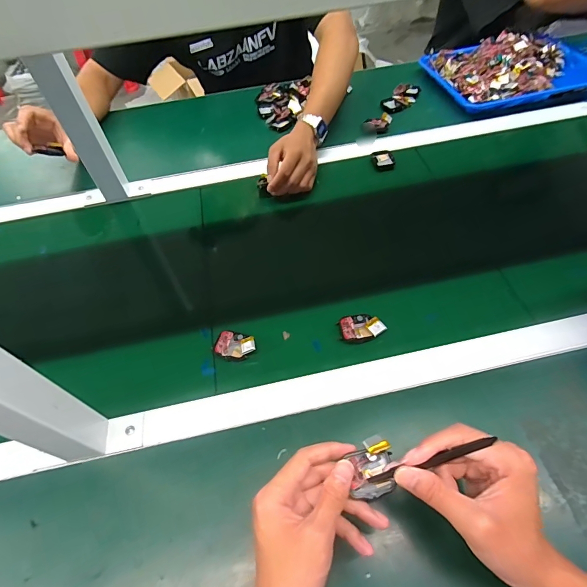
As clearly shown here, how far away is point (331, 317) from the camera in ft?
1.617

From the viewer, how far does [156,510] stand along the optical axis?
374mm

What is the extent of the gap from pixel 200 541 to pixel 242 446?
0.303 ft

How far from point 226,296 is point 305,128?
674mm

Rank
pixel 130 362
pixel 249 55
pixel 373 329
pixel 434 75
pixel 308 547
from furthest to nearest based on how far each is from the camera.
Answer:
pixel 249 55
pixel 434 75
pixel 130 362
pixel 373 329
pixel 308 547

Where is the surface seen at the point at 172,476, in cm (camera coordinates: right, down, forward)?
(-12.7, 19.2, 38.9)

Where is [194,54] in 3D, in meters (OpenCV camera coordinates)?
(-0.229, -0.554, 0.864)

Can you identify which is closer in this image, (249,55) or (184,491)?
(184,491)

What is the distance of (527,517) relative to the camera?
0.268m

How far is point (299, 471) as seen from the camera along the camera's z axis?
312mm

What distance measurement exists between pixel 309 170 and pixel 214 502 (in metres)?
0.495

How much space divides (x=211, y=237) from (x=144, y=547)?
89.8 cm

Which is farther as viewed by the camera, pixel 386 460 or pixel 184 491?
pixel 184 491

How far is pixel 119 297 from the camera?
68.0 centimetres

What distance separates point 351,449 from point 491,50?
0.871 meters

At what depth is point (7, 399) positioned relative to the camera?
0.930 ft

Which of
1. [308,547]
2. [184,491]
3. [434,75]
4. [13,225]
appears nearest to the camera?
[308,547]

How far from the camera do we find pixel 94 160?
594mm

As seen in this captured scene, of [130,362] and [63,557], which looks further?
[130,362]

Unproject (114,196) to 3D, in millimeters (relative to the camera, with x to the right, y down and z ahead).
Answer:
(-312, -169, 649)

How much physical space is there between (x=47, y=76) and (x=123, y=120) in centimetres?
40.1

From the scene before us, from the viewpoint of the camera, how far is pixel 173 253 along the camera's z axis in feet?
3.703

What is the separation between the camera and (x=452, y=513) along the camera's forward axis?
27.5cm
